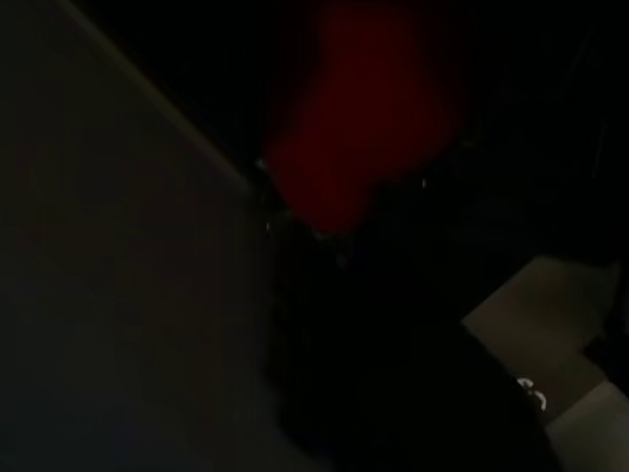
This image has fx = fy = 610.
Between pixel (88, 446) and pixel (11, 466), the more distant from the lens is pixel (88, 446).
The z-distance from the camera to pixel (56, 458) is 244 millimeters.
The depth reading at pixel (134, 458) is 277 millimeters.
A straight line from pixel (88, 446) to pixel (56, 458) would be 19 millimeters long.
